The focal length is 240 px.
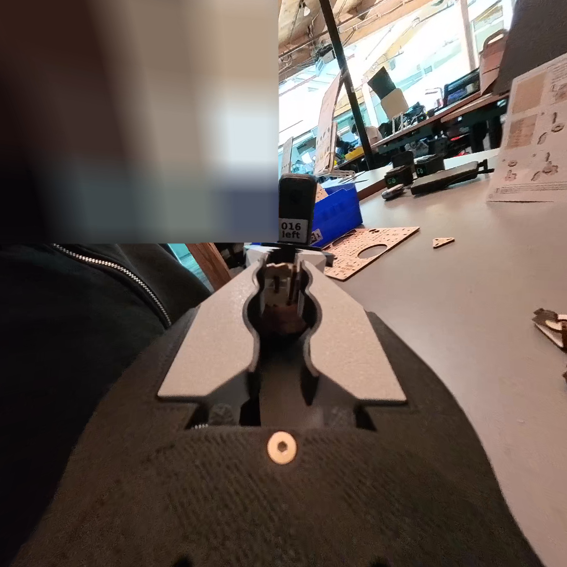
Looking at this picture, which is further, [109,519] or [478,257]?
[478,257]

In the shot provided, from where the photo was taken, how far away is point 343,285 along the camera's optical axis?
1.230 feet

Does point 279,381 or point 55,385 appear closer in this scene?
point 55,385

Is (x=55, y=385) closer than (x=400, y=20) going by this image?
Yes

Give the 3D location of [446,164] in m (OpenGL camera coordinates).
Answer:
(0.506, 0.370, -0.736)

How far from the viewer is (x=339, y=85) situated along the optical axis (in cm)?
118.4

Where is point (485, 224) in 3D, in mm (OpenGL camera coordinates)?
(291, 85, -343)

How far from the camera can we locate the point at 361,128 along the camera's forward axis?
5.122ft

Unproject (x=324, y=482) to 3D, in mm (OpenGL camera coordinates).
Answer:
(8, -38, -45)

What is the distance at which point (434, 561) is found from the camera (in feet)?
0.121

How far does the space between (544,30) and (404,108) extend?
102.44 inches

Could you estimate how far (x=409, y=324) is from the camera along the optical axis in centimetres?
24.4

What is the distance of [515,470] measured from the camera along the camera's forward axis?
12.4 centimetres

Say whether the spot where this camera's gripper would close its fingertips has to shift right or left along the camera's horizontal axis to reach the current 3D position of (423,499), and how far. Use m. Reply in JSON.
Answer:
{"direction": "right", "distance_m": 0.025}

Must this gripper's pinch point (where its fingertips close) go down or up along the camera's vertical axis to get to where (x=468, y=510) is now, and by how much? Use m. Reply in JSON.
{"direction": "down", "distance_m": 0.054}

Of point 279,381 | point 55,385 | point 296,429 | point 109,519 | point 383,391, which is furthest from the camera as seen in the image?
point 279,381

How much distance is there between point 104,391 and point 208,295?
0.541ft

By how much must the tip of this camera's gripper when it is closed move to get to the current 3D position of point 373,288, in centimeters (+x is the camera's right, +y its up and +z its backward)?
(12.5, -2.1, -18.0)

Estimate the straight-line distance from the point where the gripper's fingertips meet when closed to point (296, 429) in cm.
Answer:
14.6

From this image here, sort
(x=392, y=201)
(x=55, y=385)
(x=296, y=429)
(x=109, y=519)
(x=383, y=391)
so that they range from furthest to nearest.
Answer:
(x=392, y=201), (x=296, y=429), (x=55, y=385), (x=383, y=391), (x=109, y=519)

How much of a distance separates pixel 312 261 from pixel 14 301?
0.646ft

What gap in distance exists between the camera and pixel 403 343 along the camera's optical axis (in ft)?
0.261

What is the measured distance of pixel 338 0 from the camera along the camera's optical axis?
4.369m

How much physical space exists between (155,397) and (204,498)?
30 millimetres

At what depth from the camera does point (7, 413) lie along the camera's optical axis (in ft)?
0.391

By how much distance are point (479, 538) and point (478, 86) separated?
12.130 feet

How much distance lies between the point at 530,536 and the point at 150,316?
0.271 m
